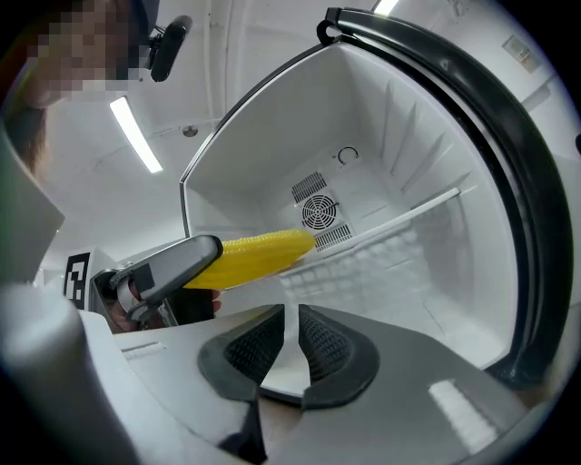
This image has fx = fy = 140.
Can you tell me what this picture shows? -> A wide-angle gripper camera view shows a yellow ear of corn held by another gripper in front of an open white compartment with a dark-edged rim and a round vent inside.
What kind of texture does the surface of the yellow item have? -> Bumpy rows of kernels
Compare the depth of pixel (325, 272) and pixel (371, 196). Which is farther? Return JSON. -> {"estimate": "pixel (325, 272)"}
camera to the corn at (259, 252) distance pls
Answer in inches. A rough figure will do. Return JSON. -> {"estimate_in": 5}
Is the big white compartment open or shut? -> Open
